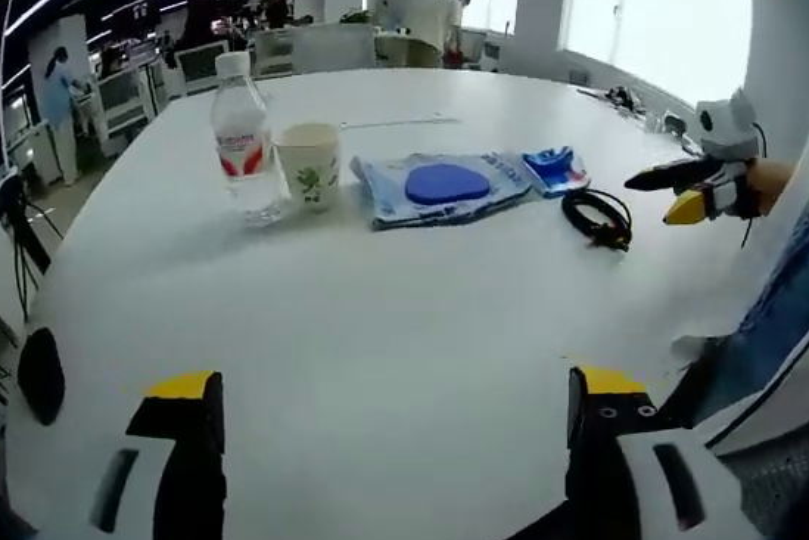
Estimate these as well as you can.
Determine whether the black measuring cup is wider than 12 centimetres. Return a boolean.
no black measuring cup in this image
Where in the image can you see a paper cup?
x=308, y=165
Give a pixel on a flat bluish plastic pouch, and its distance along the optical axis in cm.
x=438, y=186, 35.6 centimetres
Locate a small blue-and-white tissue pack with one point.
x=554, y=167
